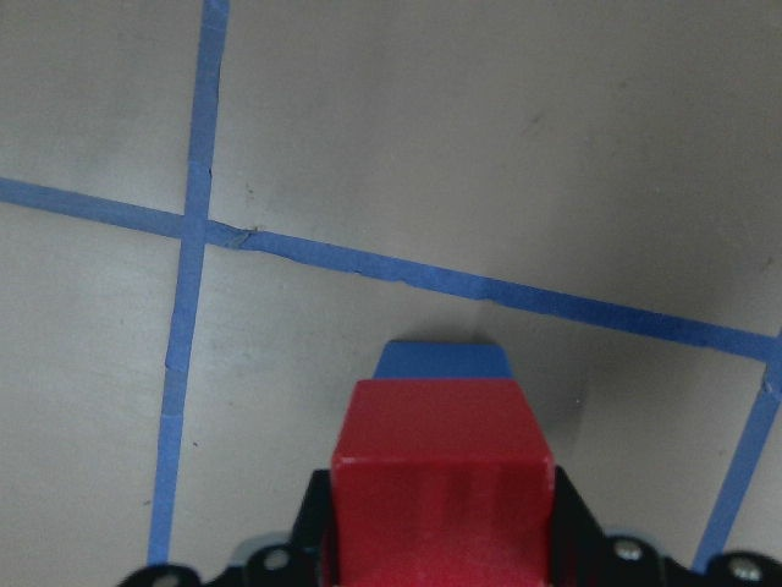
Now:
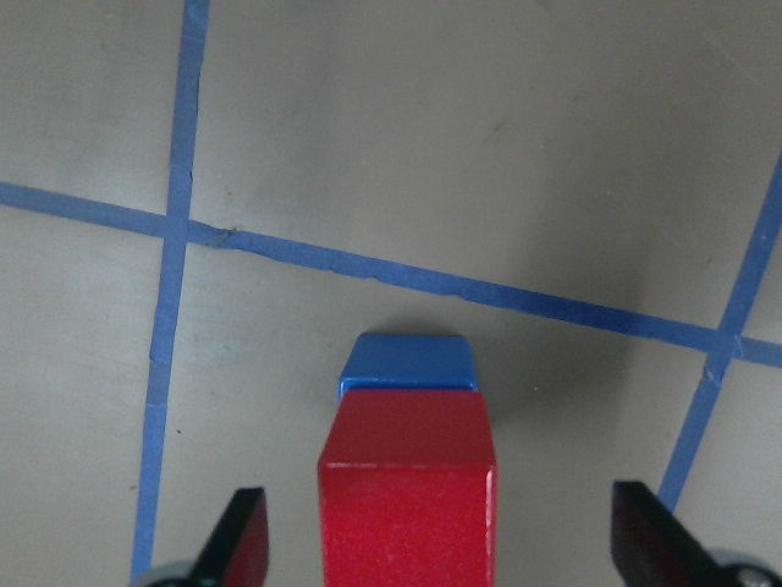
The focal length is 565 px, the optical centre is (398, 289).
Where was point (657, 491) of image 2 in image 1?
[711, 511]
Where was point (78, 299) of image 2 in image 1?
[92, 303]
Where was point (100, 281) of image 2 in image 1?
[115, 285]
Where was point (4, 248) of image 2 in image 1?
[16, 250]
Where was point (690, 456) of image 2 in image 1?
[747, 476]
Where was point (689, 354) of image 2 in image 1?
[747, 364]
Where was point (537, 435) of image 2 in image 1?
[578, 452]
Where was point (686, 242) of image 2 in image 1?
[743, 242]
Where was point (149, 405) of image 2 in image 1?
[164, 416]
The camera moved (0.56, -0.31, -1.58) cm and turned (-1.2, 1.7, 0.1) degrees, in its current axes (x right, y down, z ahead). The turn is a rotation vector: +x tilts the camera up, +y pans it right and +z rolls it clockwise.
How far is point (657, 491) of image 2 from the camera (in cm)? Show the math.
Match in image 1: (711, 511)
Lens distortion: small
With the camera's turn undone = (711, 511) rotated by (1.2, -1.7, -0.1) degrees = (687, 494)
Shift in x = 687 − 657 = 30 px
Pixels from centre = 687 − 398 = 289 px
Depth = (focal length × move right − pixels from centre × move ahead) / shift = (565 × 0.56 − 289 × (-1.58)) / 30 = (316.4 − (-456.62)) / 30 = 773.02 / 30 = 25.8 cm
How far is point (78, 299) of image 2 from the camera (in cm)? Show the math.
Match in image 1: (92, 303)
Lens distortion: small
With the camera's turn undone = (92, 303) rotated by (1.2, -1.7, -0.1) degrees = (70, 292)
Shift in x = 70 − 78 = -8 px, too small to triangulate
Depth by eye ≈ 25.3 cm
